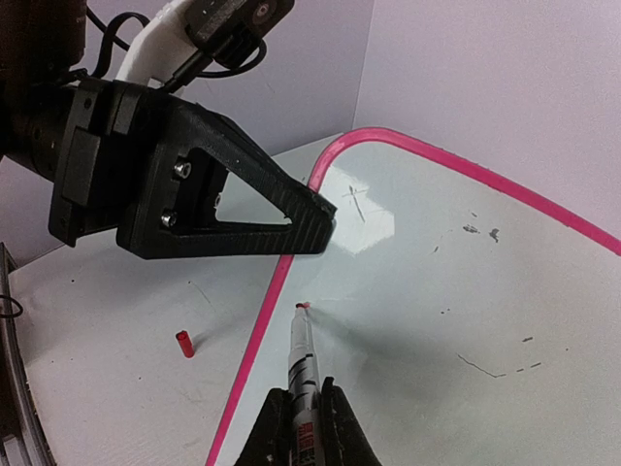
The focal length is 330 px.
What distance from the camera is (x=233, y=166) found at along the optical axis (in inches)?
4.94

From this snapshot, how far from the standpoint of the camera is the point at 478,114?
0.514m

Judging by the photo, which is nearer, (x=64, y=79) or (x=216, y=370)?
(x=64, y=79)

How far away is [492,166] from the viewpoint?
0.534 meters

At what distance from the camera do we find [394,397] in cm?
13.5

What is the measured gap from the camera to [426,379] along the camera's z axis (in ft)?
0.425

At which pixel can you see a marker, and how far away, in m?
[303,359], 0.109 m

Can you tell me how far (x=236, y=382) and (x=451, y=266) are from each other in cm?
12.0

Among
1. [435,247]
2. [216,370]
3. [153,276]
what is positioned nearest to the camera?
[435,247]

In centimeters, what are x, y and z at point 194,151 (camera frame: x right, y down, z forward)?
(-4.3, -3.2, 12.5)

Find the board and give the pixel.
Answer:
[456,291]

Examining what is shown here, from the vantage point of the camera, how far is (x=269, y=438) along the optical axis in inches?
2.57

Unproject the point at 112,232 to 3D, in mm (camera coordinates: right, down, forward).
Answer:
(-289, -1, 451)

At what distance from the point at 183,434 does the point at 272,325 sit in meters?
0.217

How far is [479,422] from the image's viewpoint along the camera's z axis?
12.2 centimetres

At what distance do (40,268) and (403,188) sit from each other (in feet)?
1.640

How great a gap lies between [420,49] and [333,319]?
0.592m

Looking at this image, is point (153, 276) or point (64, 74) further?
point (153, 276)

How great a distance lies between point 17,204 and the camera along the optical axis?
14.04 inches
